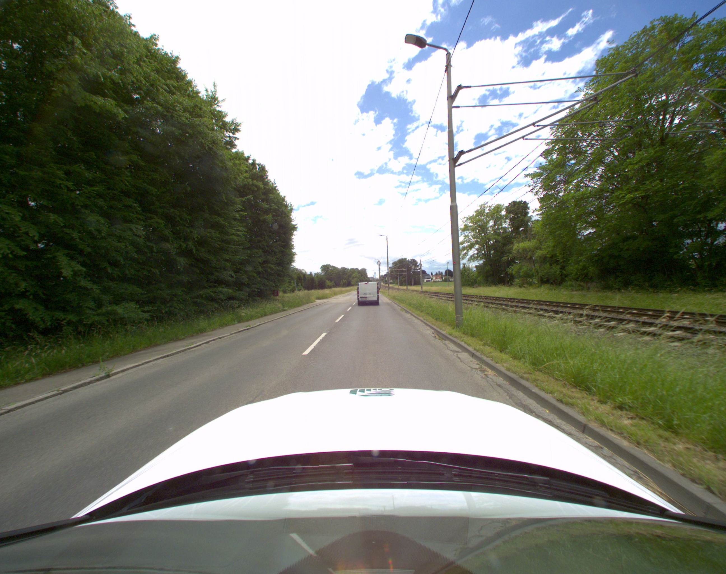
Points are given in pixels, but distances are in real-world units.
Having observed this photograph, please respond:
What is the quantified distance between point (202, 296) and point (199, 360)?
10541mm

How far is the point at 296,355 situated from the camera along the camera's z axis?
6295mm

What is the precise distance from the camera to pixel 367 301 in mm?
21921

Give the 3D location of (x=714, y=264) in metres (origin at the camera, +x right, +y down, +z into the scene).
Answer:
(22.28, -1.33, 17.49)

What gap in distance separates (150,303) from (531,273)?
125 feet

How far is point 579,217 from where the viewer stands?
918 inches

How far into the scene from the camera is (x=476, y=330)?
7.45 m

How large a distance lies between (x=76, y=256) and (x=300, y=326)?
748cm

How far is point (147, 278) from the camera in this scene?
12505mm

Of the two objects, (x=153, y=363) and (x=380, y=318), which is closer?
(x=153, y=363)

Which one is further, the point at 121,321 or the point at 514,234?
the point at 514,234

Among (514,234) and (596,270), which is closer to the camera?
(596,270)

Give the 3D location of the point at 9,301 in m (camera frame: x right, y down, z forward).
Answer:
(-9.51, 0.42, 7.21)

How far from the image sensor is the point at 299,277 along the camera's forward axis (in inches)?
2303

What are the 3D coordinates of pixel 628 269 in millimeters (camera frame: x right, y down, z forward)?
(21223, -1253, 22139)

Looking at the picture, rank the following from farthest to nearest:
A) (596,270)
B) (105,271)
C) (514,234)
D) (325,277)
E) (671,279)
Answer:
(325,277) → (514,234) → (596,270) → (671,279) → (105,271)

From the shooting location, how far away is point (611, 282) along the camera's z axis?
23.7m

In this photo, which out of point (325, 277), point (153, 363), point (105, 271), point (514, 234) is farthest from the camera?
point (325, 277)

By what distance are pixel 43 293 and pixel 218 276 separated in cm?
784

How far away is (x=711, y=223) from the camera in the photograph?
18247 millimetres

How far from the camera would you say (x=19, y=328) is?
24.1ft

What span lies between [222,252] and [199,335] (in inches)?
259

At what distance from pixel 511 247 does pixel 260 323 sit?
3827 centimetres
